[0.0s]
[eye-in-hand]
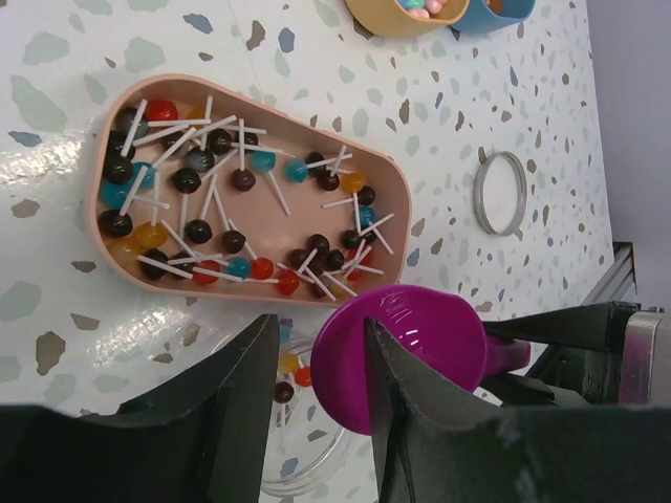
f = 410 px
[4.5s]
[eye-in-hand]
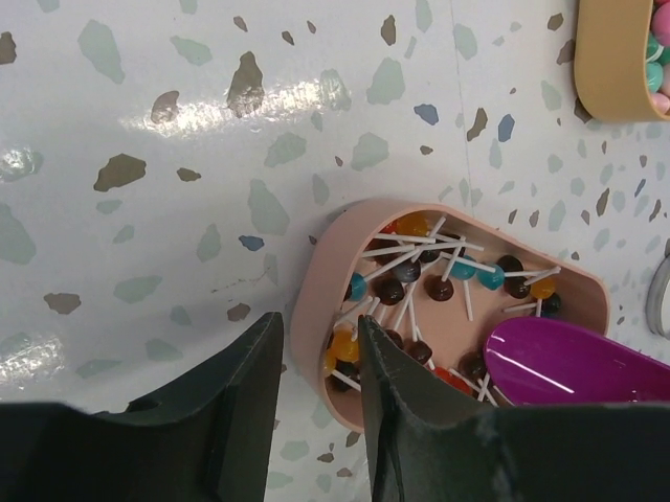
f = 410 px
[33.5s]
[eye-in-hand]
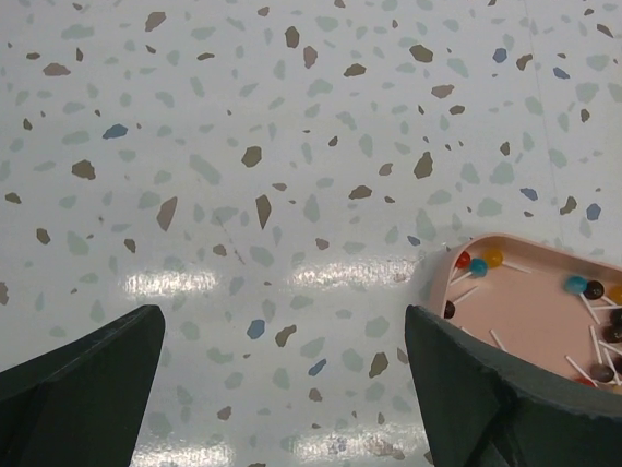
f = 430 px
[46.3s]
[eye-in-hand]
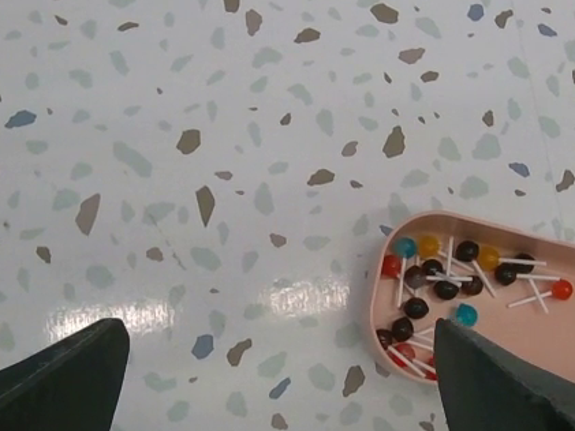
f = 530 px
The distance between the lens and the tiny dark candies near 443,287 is 32.9 cm.
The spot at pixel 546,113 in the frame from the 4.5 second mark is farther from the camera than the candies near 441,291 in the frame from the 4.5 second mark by 3.2 cm.
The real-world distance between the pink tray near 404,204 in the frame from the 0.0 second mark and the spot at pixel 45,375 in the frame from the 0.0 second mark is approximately 22.6 cm.
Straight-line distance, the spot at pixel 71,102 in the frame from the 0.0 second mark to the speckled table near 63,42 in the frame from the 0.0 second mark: 2.7 cm.
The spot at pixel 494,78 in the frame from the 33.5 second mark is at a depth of 37.3 cm.
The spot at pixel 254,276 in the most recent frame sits 33.9 cm from the camera.
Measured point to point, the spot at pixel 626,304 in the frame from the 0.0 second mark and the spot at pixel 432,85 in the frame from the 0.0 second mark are 24.9 cm apart.
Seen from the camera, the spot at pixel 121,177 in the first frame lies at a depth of 18.7 cm.
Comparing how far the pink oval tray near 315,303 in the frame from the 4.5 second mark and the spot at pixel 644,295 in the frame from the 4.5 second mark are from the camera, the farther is the spot at pixel 644,295 in the frame from the 4.5 second mark.
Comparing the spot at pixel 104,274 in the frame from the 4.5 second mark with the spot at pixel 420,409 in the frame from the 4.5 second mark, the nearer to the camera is the spot at pixel 420,409 in the frame from the 4.5 second mark.
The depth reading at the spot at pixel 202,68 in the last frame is 37.5 cm.
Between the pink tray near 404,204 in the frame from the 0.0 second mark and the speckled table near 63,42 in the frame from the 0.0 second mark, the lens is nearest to the speckled table.
